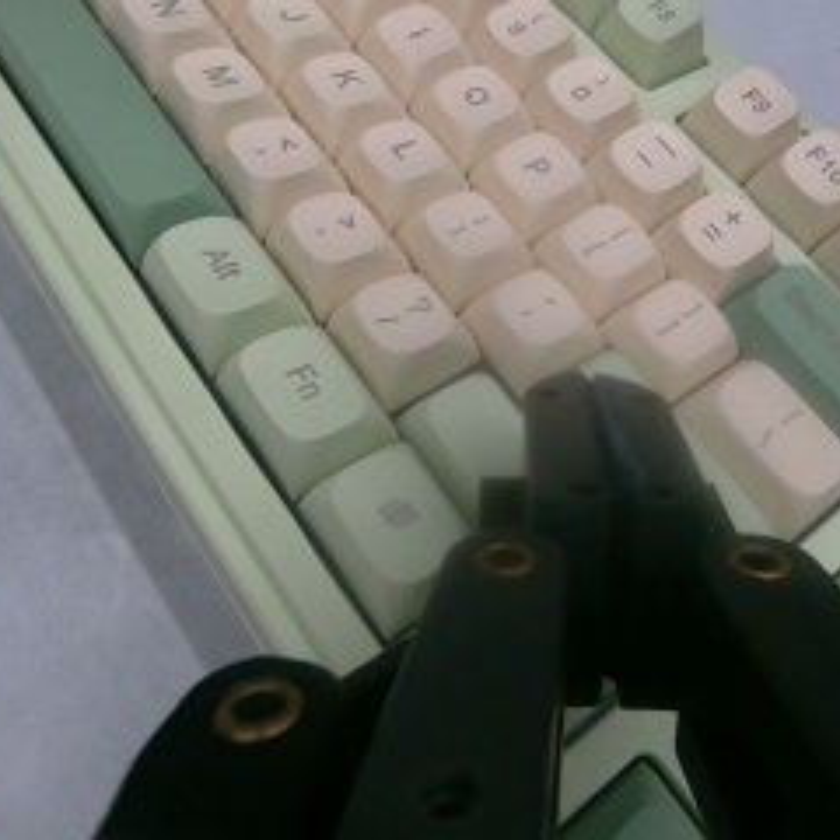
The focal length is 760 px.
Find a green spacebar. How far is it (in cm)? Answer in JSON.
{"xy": [124, 155], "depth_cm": 11.9}
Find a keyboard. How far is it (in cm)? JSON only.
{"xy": [369, 208], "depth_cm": 12.9}
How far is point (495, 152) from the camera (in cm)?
13.7
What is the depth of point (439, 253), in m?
0.12
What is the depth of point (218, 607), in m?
0.12
